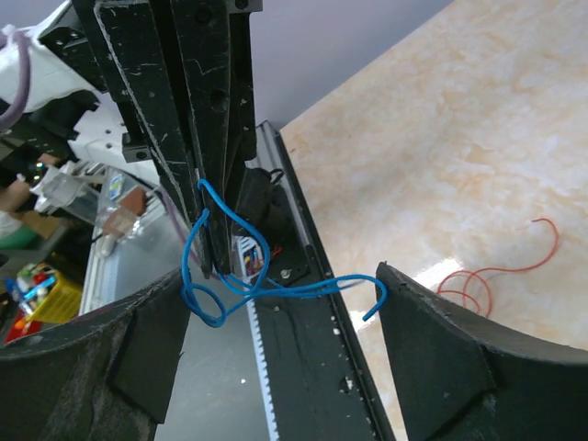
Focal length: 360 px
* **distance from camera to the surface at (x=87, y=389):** 7.0 cm
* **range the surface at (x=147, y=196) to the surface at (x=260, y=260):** 48.0 cm
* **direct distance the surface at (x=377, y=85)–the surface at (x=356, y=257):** 33.5 cm
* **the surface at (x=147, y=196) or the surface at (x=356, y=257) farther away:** the surface at (x=147, y=196)
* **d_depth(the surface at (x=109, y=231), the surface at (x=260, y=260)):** 25.8 cm
